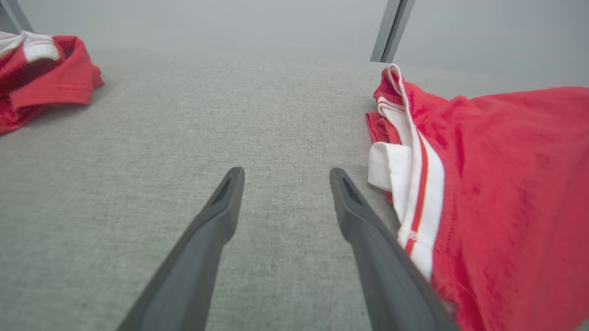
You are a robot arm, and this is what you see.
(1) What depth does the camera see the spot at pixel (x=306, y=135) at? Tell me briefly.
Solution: The range from the camera to the spot at pixel (x=306, y=135) is 18.7 centimeters.
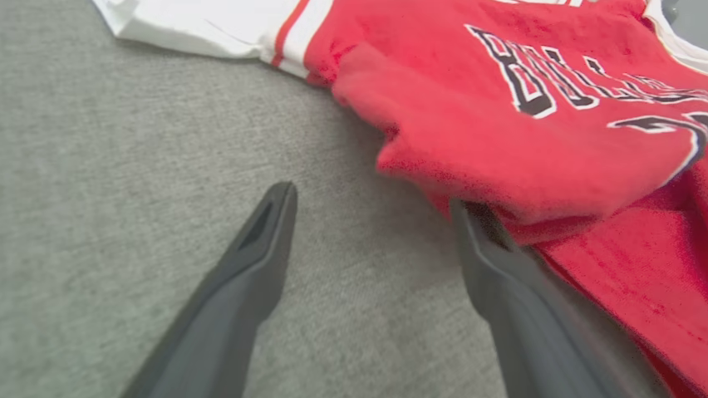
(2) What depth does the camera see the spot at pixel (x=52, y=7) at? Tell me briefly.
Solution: The range from the camera to the spot at pixel (x=52, y=7) is 15.2 centimeters.
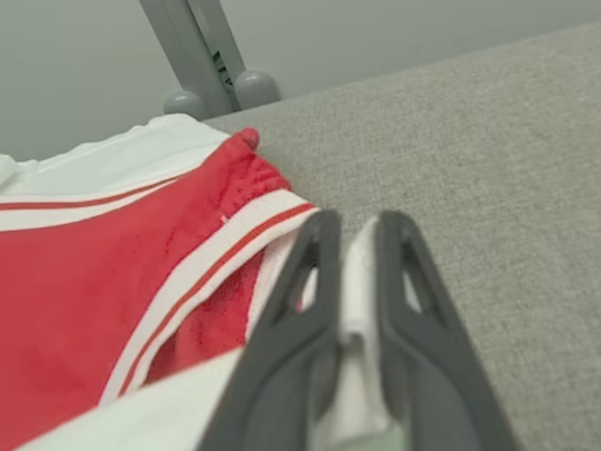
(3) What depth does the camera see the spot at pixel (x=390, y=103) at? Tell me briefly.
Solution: The range from the camera to the spot at pixel (x=390, y=103) is 28.3 centimeters.
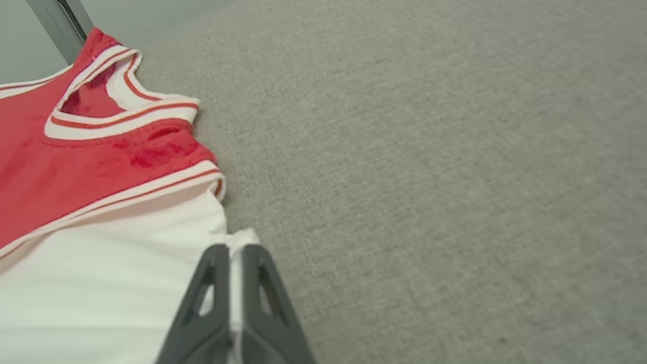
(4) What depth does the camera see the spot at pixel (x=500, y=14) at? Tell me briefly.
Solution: The range from the camera to the spot at pixel (x=500, y=14) is 26.0 centimeters.
